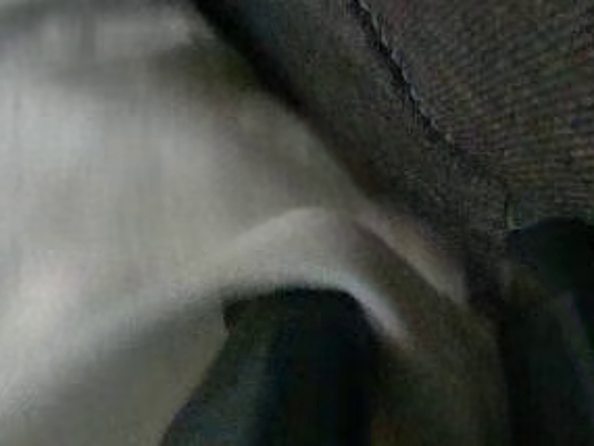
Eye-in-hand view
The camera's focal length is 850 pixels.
How far does point (x=588, y=426) lie from the point of view of this shot? Answer: about 2.6 inches
Distance from camera to point (x=461, y=232) minus distance to point (x=265, y=407): what is it? Answer: about 2.1 inches
Give me the range from the camera to point (x=430, y=105). Answer: about 4.4 inches
What depth would a depth sensor at the camera report for point (x=436, y=336)? Answer: about 3.4 inches
i need the depth for point (x=505, y=136) Answer: about 3.6 inches
6.7 inches: is point (x=297, y=236) farther than that from the camera? Answer: no
Now find how far point (x=297, y=236) is from point (x=505, y=136). Answer: about 1.0 inches
